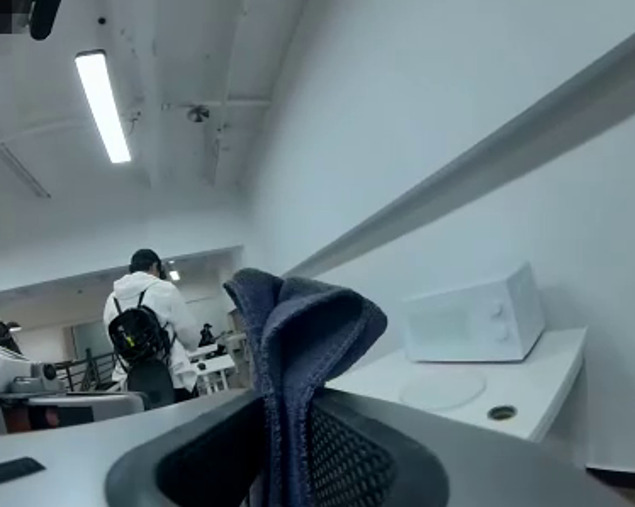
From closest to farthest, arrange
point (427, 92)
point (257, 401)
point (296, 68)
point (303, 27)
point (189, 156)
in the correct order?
point (257, 401), point (427, 92), point (303, 27), point (296, 68), point (189, 156)

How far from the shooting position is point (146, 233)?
3.13 metres

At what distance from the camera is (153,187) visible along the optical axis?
3331 mm

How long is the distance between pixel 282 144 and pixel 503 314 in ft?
7.46

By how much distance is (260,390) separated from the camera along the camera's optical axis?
0.10 metres

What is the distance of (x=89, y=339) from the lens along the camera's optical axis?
3.53m

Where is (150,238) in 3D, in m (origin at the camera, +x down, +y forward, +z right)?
(-0.229, 3.138, -2.329)

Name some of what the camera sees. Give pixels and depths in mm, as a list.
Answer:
- dark blue cloth [296,341]: 104 mm

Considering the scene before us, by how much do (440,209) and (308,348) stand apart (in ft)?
4.42

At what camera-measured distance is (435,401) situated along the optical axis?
62.2cm

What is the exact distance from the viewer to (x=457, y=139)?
93.9 centimetres

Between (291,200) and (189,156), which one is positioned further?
(189,156)

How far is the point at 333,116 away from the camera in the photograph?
1.61m

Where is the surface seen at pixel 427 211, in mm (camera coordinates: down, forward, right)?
(-228, 1338, 590)

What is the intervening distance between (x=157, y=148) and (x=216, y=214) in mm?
1296

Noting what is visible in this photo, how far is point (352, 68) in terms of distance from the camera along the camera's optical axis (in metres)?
1.34

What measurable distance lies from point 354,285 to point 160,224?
9.432 ft

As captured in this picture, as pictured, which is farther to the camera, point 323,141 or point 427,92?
point 323,141
